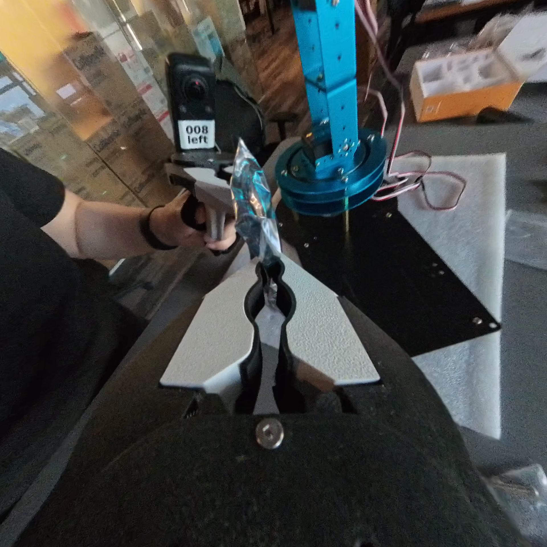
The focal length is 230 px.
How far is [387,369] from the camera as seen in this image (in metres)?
0.068

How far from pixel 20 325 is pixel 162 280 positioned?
1839 mm

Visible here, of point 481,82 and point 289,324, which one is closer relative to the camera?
point 289,324

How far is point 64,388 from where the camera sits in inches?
9.99

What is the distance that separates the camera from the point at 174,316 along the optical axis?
297 mm

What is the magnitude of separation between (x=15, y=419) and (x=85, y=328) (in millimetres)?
99

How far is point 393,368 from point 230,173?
21.0 cm

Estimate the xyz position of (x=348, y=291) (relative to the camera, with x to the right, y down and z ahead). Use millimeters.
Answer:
(77, 18, 236)

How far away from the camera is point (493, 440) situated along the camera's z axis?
15.6cm

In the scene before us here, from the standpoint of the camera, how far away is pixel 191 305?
9.2cm

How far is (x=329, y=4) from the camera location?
0.487 ft

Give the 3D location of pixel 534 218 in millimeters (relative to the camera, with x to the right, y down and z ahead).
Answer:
(258, -54, 227)

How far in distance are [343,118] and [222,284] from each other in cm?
19.3

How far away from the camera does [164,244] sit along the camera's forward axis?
0.333 meters

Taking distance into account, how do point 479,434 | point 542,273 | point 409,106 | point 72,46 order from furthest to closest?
point 72,46
point 409,106
point 542,273
point 479,434

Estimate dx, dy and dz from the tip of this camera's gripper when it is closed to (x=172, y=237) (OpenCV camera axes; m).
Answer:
(-0.136, -0.037, 0.161)

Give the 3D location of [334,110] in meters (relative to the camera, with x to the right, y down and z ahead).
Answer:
(0.052, -0.139, 0.197)

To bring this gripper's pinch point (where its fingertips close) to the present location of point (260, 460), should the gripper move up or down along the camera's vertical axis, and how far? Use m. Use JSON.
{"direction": "down", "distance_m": 0.051}

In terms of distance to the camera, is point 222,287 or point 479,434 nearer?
point 222,287

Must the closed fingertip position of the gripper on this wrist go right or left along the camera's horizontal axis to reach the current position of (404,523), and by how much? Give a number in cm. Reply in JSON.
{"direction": "right", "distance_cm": 2.4}

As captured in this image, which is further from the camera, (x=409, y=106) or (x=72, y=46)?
(x=72, y=46)

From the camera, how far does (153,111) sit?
7.299ft

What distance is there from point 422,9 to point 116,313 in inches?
93.02

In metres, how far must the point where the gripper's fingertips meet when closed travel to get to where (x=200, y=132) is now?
0.193

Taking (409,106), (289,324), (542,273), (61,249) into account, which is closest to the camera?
(289,324)

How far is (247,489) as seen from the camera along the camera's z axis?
0.043 m

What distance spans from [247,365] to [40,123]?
2.474 m
